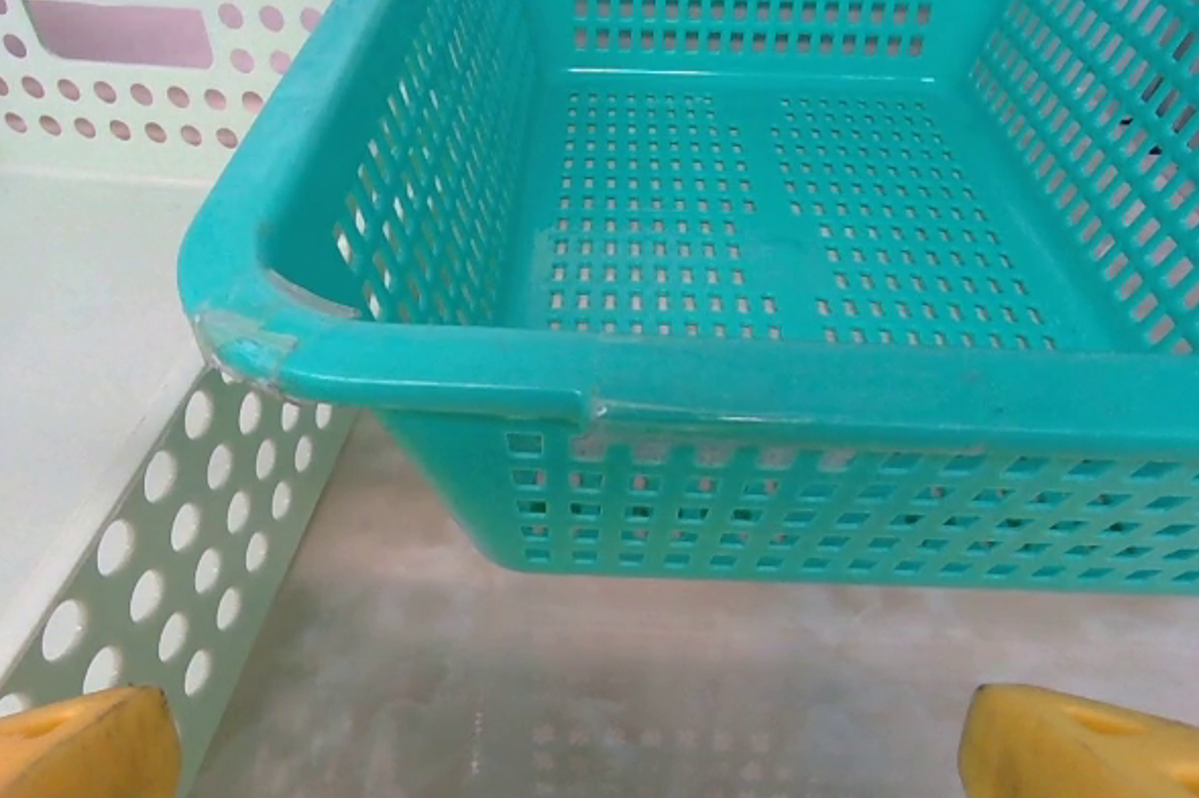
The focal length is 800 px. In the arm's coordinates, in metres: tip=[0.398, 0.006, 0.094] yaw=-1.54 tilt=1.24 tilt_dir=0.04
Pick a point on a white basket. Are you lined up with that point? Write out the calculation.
White basket: at (117, 497)
Where the gripper would land if lowered straight down: below the picture
Gap right in the picture ≈ -0.066 m
Gap up in the picture ≈ 0.034 m
Picture right, in the arm's axes = (cos(yaw), sin(yaw)) = (cos(-1.54), sin(-1.54)) = (0.031, -1.000)
Picture up, in the arm's axes = (-sin(yaw), cos(yaw)) = (1.000, 0.031)
Move = gap right · picture right + gap up · picture up = -0.066 · (0.031, -1.000) + 0.034 · (1.000, 0.031) = (0.032, 0.067) m
Target = tip + move = (0.398, 0.006) + (0.032, 0.067) = (0.430, 0.073) m
Length of the move = √(0.032² + 0.067²) = 0.074 m
Lined up (within 0.02 m)? 0.074 ≥ 0.02, so no
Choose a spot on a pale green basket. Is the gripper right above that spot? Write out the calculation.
Pale green basket: at (737, 253)
Where the gripper would land if lowered straight down: below the picture
Gap right in the picture ≈ 0.060 m
Gap up in the picture ≈ 0.207 m
Picture right, in the arm's axes = (cos(yaw), sin(yaw)) = (cos(-1.54), sin(-1.54)) = (0.031, -1.000)
Picture up, in the arm's axes = (-sin(yaw), cos(yaw)) = (1.000, 0.031)
Move = gap right · picture right + gap up · picture up = 0.060 · (0.031, -1.000) + 0.207 · (1.000, 0.031) = (0.209, -0.054) m
Target = tip + move = (0.398, 0.006) + (0.209, -0.054) = (0.607, -0.048) m
Length of the move = √(0.209² + (-0.054)²) = 0.216 m
Lined up (within 0.02 m)? 0.216 ≥ 0.02, so no
